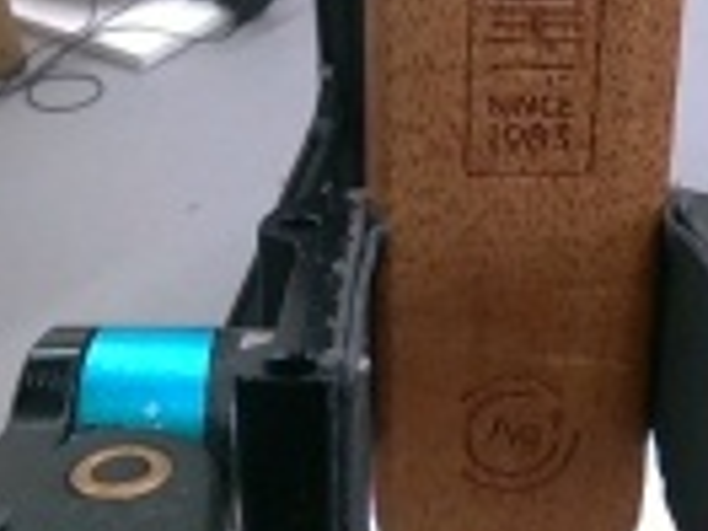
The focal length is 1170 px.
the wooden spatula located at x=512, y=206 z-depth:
9 centimeters
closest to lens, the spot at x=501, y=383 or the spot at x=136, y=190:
The spot at x=501, y=383
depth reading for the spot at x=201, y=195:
194 centimeters
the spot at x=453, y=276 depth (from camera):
9 centimeters
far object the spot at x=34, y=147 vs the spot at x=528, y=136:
The spot at x=34, y=147
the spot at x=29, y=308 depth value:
172 centimeters
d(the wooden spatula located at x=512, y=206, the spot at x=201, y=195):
187 centimeters
